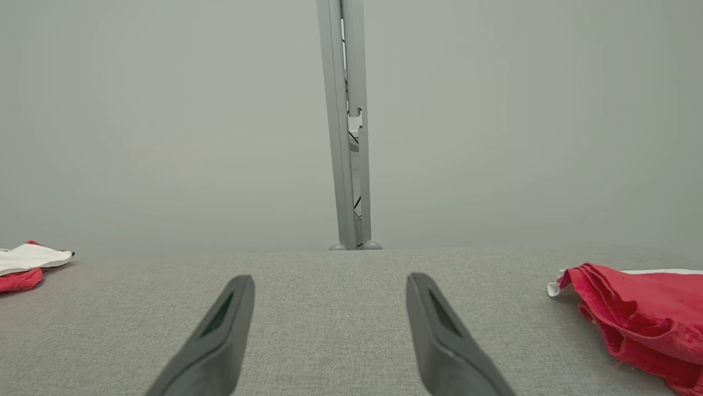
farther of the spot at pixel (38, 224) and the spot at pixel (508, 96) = the spot at pixel (38, 224)
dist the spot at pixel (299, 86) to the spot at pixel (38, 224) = 66.8 centimeters
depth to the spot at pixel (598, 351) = 27.0 centimeters
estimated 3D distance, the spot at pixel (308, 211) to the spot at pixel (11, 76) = 62.0 centimeters
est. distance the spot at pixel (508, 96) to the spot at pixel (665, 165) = 30.1 centimeters
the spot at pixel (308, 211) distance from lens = 74.8 centimeters
